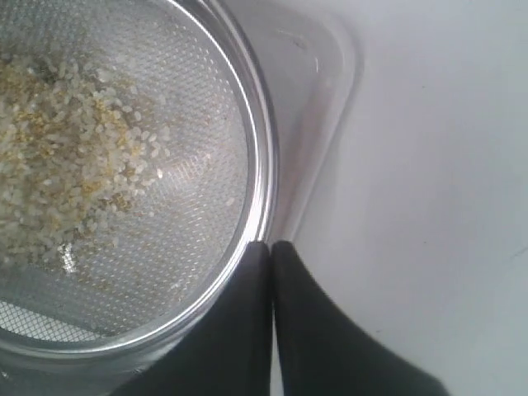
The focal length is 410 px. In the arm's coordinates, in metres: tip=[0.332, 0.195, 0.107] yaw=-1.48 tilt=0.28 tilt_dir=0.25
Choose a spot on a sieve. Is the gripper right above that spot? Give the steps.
Sieve: pixel (198, 223)
Spot straight below the gripper: (266, 229)
Offset right in the picture ≈ -0.036 m
Offset up in the picture ≈ 0.000 m
Picture right, in the arm's axes = (cos(yaw), sin(yaw)) = (cos(-1.48), sin(-1.48)) = (0.091, -0.996)
Picture up, in the arm's axes = (-sin(yaw), cos(yaw)) = (0.996, 0.091)
Move = offset right · picture right + offset up · picture up = -0.036 · (0.091, -0.996) + 0.000 · (0.996, 0.091) = (-0.003, 0.036) m
Goal = tip + move = (0.332, 0.195) + (-0.003, 0.036) = (0.329, 0.231) m
Distance to move = √((-0.003)² + 0.036²) = 0.036 m
Lined up (within 0.02 m)? 0.036 ≥ 0.02, so no
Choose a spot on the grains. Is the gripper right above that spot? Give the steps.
Grains: pixel (65, 165)
Spot straight below the gripper: (266, 229)
Offset right in the picture ≈ -0.103 m
Offset up in the picture ≈ 0.029 m
Picture right, in the arm's axes = (cos(yaw), sin(yaw)) = (cos(-1.48), sin(-1.48)) = (0.091, -0.996)
Picture up, in the arm's axes = (-sin(yaw), cos(yaw)) = (0.996, 0.091)
Move = offset right · picture right + offset up · picture up = -0.103 · (0.091, -0.996) + 0.029 · (0.996, 0.091) = (0.020, 0.105) m
Goal = tip + move = (0.332, 0.195) + (0.020, 0.105) = (0.352, 0.300) m
Distance to move = √(0.020² + 0.105²) = 0.107 m
Lined up (within 0.02 m)? 0.107 ≥ 0.02, so no
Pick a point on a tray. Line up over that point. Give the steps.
Tray: pixel (323, 99)
Spot straight below the gripper: (266, 229)
Offset right in the picture ≈ 0.028 m
Offset up in the picture ≈ 0.068 m
Picture right, in the arm's axes = (cos(yaw), sin(yaw)) = (cos(-1.48), sin(-1.48)) = (0.091, -0.996)
Picture up, in the arm's axes = (-sin(yaw), cos(yaw)) = (0.996, 0.091)
Move = offset right · picture right + offset up · picture up = 0.028 · (0.091, -0.996) + 0.068 · (0.996, 0.091) = (0.070, -0.022) m
Goal = tip + move = (0.332, 0.195) + (0.070, -0.022) = (0.402, 0.173) m
Distance to move = √(0.070² + (-0.022)²) = 0.073 m
Lined up to begin with (within 0.02 m)? 0.073 ≥ 0.02, so no
